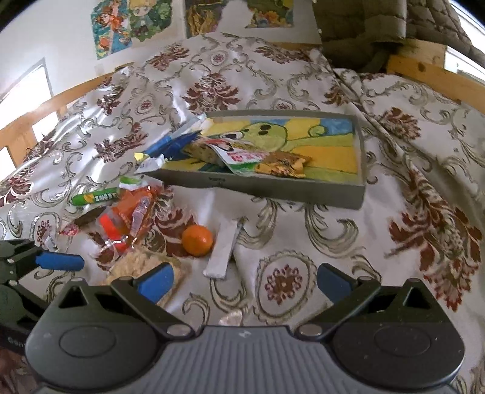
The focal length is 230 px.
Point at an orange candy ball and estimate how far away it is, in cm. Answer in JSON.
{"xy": [197, 240], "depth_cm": 23.4}
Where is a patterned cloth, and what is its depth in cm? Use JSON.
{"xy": [420, 222], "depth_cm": 21.5}
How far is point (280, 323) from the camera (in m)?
0.16
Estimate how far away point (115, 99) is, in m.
0.58
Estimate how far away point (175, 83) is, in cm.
56.1
